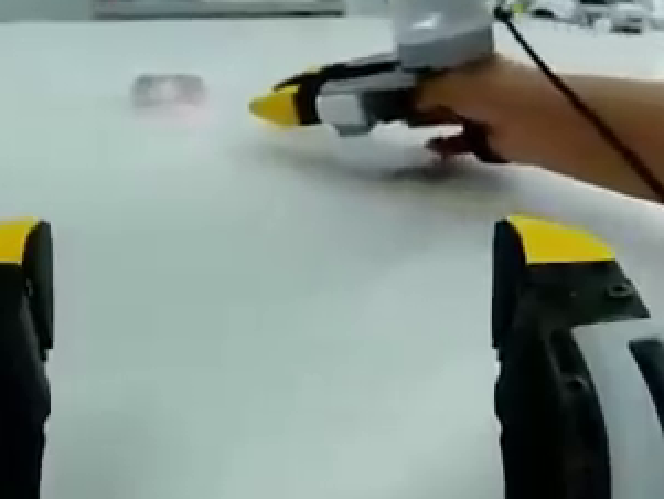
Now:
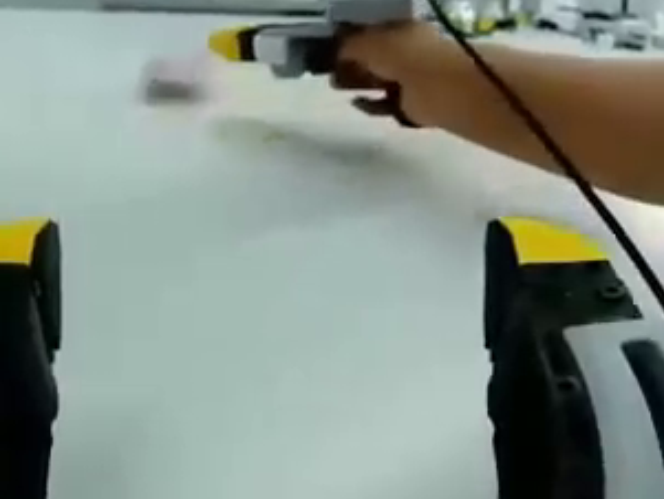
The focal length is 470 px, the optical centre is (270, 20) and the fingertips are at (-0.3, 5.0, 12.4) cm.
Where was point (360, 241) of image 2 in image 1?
[356, 239]
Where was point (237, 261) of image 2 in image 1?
[230, 264]
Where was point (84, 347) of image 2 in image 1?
[74, 353]
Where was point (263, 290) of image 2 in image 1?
[256, 292]
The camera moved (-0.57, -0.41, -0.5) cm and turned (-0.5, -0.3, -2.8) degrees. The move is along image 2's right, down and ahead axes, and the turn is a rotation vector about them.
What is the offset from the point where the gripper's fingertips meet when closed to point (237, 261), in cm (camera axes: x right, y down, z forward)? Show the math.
In image 1: (230, 264)
Lens distortion: too large to triangulate
Estimated depth ≈ 20.5 cm
Right of the camera ≈ -1.6 cm
Down from the camera ≈ 11.6 cm
Offset = (right, down, depth) - fingertips = (-1.6, 11.6, 20.5) - (-0.3, 5.0, 12.4) = (-1.3, 6.6, 8.1) cm
Between the fingers? no
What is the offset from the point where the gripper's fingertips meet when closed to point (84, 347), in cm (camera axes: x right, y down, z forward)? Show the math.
In image 1: (74, 353)
Lens distortion: too large to triangulate
Estimated depth ≈ 13.1 cm
Right of the camera ≈ -6.8 cm
Down from the camera ≈ 11.9 cm
Offset = (right, down, depth) - fingertips = (-6.8, 11.9, 13.1) - (-0.3, 5.0, 12.4) = (-6.5, 6.9, 0.7) cm
Between the fingers? no
